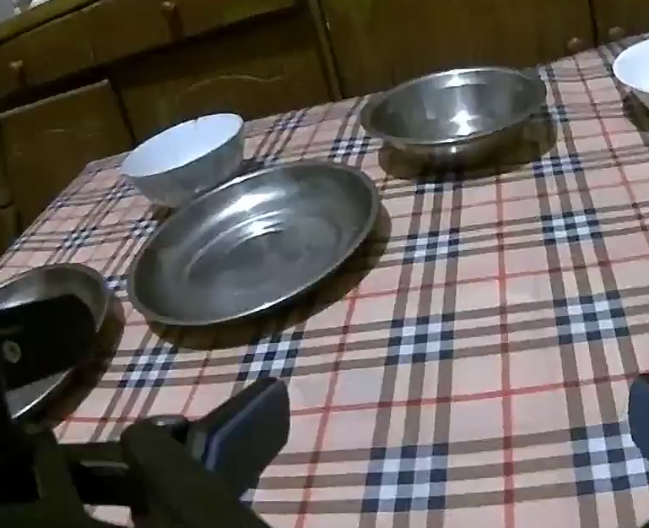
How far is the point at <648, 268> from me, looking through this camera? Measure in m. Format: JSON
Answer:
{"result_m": 0.349}
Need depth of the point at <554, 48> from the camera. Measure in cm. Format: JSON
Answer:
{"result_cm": 78.0}
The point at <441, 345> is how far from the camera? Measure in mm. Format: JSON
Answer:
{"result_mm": 358}
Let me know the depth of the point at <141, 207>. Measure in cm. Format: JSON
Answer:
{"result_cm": 66.7}
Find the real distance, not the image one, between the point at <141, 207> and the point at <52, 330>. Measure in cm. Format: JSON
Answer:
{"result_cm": 53.8}
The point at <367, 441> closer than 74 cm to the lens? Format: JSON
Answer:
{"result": true}
